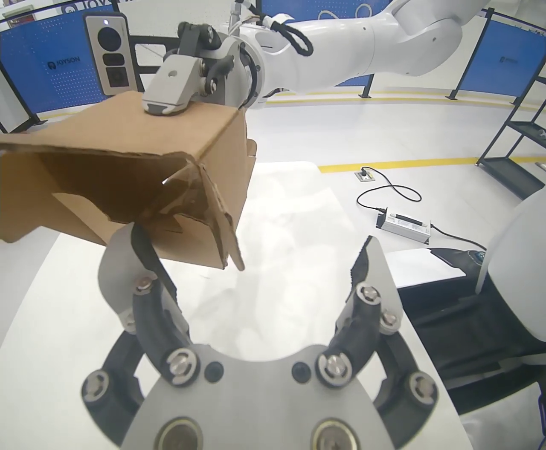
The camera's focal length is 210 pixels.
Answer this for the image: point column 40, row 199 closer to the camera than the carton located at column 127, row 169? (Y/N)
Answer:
Y.
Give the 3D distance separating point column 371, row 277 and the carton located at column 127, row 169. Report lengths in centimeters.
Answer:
Roughly 15.9 centimeters.
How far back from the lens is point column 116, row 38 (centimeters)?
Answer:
Roughly 15.6 centimeters.
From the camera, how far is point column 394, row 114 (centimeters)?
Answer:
Roughly 234.5 centimeters.
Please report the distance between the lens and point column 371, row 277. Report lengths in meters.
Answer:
Roughly 0.091 meters.
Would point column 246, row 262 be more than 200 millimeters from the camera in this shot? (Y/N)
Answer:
Y.
